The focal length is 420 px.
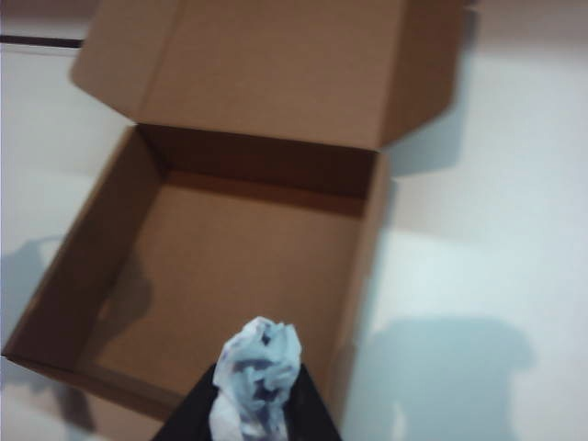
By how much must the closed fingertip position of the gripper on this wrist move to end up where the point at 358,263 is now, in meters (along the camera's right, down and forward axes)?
(0.043, -0.012, 0.145)

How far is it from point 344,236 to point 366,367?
94mm

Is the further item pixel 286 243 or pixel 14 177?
pixel 14 177

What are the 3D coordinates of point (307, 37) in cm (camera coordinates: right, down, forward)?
(0.6, -14.0, 32.2)

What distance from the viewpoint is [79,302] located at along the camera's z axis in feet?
1.01

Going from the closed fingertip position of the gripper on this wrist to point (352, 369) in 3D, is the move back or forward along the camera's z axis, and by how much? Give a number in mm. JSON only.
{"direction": "forward", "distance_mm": 174}

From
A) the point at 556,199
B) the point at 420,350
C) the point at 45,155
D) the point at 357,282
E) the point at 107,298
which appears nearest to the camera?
the point at 357,282

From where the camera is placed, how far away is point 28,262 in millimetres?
369

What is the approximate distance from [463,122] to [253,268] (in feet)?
0.68

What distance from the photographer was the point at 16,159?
0.44 meters

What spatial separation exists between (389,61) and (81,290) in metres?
0.28

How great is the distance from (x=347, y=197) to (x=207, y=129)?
0.12 metres

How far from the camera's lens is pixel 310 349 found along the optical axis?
0.924 feet

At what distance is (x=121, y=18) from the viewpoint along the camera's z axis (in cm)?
34.7

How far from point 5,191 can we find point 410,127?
39.5 cm

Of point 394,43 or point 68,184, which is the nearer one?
point 394,43

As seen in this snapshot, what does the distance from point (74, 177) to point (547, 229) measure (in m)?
0.41

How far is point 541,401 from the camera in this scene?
0.24 m

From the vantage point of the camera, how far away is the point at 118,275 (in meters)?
0.34

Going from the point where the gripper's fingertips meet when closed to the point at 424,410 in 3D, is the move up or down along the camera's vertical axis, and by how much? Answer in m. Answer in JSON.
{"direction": "down", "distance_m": 0.078}

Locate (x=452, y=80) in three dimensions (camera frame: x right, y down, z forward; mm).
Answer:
(86, -78, 237)

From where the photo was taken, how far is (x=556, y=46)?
1.165ft

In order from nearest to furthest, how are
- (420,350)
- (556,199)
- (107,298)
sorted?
1. (420,350)
2. (556,199)
3. (107,298)

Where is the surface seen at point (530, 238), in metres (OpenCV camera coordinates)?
(0.158, 0.013, 0.287)

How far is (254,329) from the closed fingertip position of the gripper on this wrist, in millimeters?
12

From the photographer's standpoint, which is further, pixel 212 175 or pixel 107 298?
pixel 212 175

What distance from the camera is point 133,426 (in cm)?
28.4
